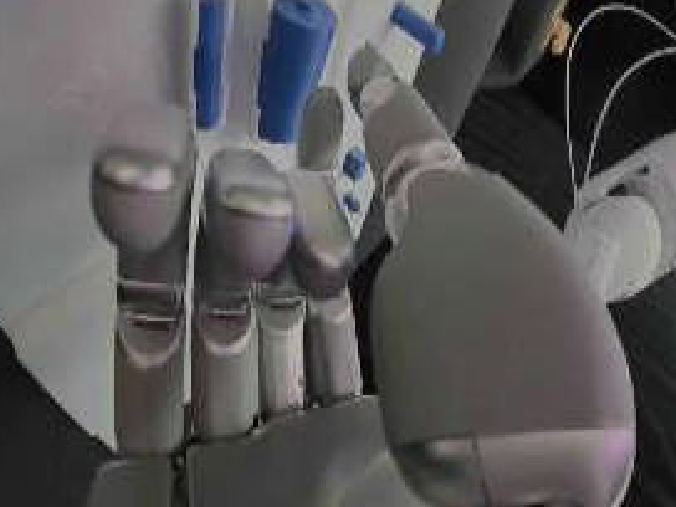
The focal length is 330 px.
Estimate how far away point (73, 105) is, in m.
0.099
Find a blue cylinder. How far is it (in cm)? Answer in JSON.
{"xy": [301, 33], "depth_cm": 13.7}
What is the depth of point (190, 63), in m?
0.135
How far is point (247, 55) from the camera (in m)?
0.159
